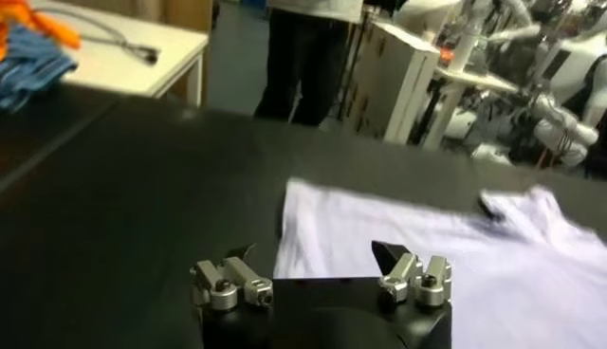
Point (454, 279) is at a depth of 358 mm.
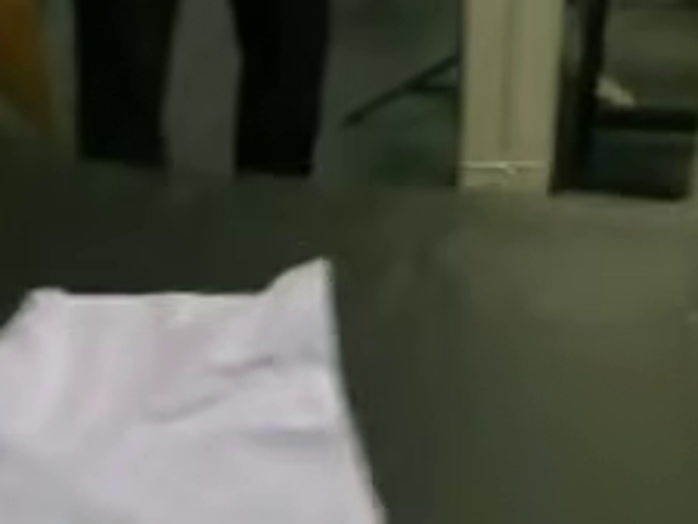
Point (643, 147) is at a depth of 2395 mm.
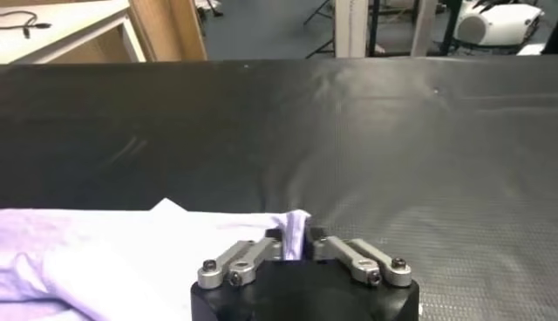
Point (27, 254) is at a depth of 228 mm.
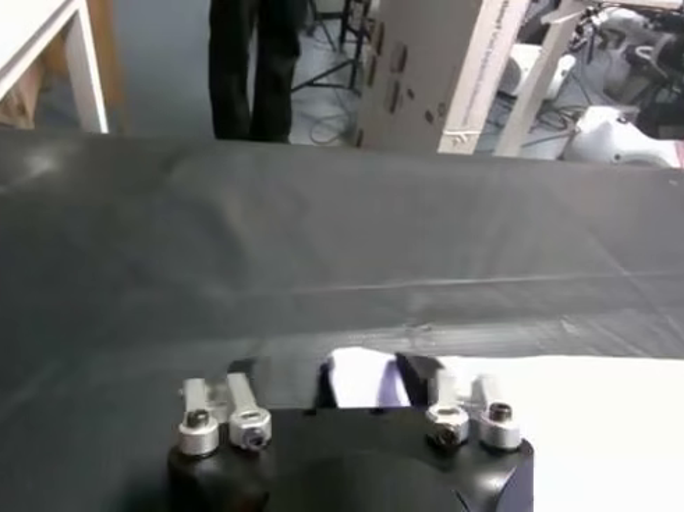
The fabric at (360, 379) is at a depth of 244 mm.
